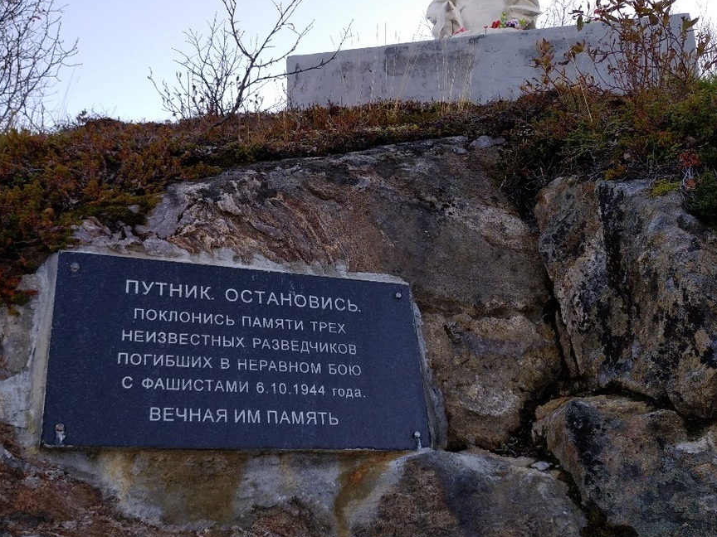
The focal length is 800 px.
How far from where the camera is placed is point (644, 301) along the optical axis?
139 inches

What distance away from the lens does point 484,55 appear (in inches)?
278

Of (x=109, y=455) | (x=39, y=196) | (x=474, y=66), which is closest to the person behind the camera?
(x=109, y=455)

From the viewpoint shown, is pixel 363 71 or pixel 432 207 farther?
pixel 363 71

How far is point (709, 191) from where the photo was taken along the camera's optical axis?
363cm

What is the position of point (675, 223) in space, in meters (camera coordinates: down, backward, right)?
(-0.20, -3.58, 1.38)

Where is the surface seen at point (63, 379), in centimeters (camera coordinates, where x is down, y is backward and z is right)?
(41, -293, -109)

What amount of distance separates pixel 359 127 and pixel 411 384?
1.90 meters

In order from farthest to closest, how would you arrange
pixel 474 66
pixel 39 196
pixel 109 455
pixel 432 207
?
pixel 474 66 → pixel 432 207 → pixel 39 196 → pixel 109 455

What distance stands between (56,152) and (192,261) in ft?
4.13

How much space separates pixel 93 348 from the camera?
3.05 metres

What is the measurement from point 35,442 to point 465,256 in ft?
7.31

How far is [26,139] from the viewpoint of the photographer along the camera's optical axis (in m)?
4.22

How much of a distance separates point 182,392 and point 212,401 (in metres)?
0.12

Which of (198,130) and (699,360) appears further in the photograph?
(198,130)

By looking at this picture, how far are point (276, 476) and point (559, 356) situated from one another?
1.54 m

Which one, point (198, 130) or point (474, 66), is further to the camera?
point (474, 66)

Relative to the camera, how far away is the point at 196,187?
389 centimetres

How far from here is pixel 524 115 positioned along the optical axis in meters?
4.86

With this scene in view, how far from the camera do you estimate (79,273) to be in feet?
10.5

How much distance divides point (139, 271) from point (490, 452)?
1698mm

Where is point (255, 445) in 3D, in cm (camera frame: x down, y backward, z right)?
(69, -311, -40)

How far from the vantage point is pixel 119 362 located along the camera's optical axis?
3065mm
